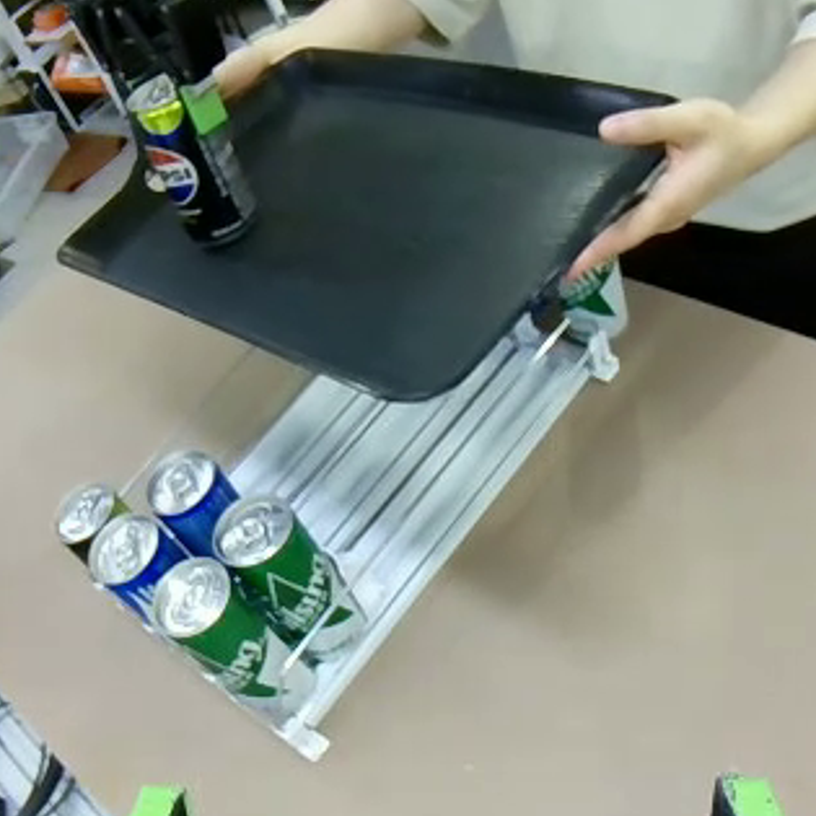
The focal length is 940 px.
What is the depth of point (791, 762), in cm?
52.7
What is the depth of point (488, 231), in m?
0.561
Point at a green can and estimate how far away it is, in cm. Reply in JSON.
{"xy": [200, 612], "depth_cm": 52.1}
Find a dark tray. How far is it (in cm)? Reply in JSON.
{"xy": [431, 190], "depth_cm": 60.3}
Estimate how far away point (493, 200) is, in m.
0.577
